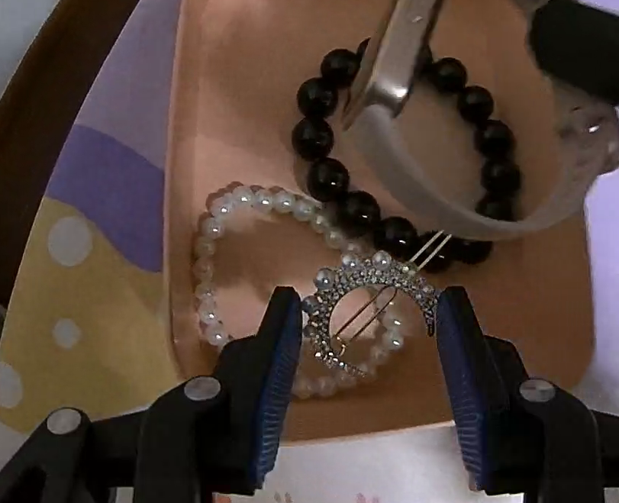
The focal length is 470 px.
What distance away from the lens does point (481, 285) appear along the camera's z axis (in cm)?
16.9

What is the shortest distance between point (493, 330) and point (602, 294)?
64mm

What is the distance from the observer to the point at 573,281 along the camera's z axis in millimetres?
138

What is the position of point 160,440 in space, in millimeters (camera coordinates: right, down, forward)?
(-24, 31, 70)

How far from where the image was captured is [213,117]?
16.5 cm

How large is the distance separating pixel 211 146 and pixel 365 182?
5.8 cm

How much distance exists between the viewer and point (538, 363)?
0.486 ft

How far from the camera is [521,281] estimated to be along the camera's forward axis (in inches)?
6.42

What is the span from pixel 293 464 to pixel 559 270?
0.116 metres

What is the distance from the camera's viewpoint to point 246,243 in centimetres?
16.2

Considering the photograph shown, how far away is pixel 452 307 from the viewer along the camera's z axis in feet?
0.348

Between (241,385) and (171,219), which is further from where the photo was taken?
(171,219)

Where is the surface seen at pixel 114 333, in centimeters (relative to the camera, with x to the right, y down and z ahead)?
(-6.9, 3.0, 15.7)

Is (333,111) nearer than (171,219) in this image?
No

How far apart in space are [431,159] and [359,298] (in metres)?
0.059

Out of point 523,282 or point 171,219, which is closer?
point 171,219

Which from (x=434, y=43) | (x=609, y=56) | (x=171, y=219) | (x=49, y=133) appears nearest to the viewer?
(x=609, y=56)

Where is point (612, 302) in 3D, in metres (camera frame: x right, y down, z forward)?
(0.137, 0.028, 0.183)

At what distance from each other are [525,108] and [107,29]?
911mm

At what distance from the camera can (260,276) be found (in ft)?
0.532

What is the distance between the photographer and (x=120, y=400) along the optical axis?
15.4cm

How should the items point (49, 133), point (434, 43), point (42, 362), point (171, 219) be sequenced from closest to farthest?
1. point (171, 219)
2. point (42, 362)
3. point (434, 43)
4. point (49, 133)
